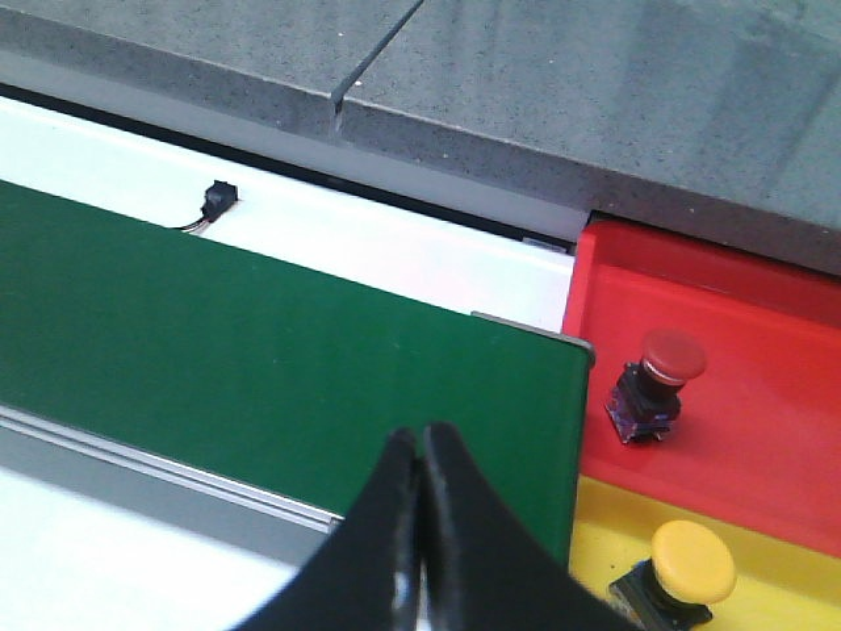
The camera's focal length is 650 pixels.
does the red tray at (x=749, y=456) fall within 70 centimeters of gripper tips
Yes.

Left or right: which way must the jaws travel to line up with the yellow tray at (x=786, y=590)?
right

Quick one: fingertip distance to the yellow cap? I need it in cm.
23.3

How much higher or lower than the tool line is the yellow tray at (x=786, y=590), as seen by the wrist camera? I need it in cm.
21.2 down

